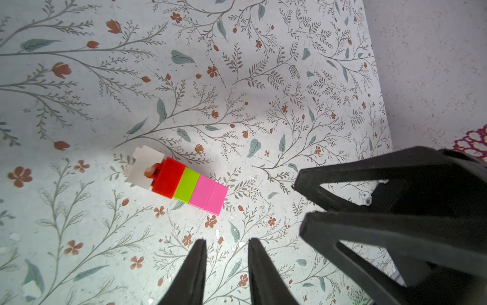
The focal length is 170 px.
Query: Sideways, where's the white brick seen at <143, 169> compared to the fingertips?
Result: left 0.081 m
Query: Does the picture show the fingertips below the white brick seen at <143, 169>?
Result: yes
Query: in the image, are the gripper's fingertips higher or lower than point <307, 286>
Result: higher
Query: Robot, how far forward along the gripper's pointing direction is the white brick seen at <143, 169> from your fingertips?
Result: 0.071 m
